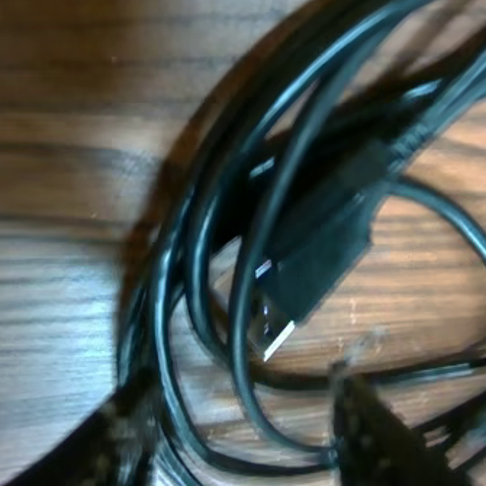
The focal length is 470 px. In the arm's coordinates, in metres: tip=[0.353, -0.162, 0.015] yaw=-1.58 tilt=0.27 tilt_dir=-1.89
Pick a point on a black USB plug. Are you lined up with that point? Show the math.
Black USB plug: at (316, 256)
Spot straight below the gripper: (232, 343)
Offset right in the image ≈ 0.019 m
Offset up in the image ≈ 0.020 m
Image right, in the arm's axes = (cos(yaw), sin(yaw)) = (cos(-1.58), sin(-1.58)) = (-0.009, -1.000)
Image up, in the arm's axes = (-sin(yaw), cos(yaw)) = (1.000, -0.009)
Move = offset right * image right + offset up * image up = 0.019 * (-0.009, -1.000) + 0.020 * (1.000, -0.009) = (0.020, -0.019) m
Goal = tip + move = (0.353, -0.162) + (0.020, -0.019) = (0.373, -0.181) m
Length of the move = sqrt(0.020^2 + (-0.019)^2) = 0.028 m
Lined up (within 0.02 m)? 0.028 >= 0.02, so no
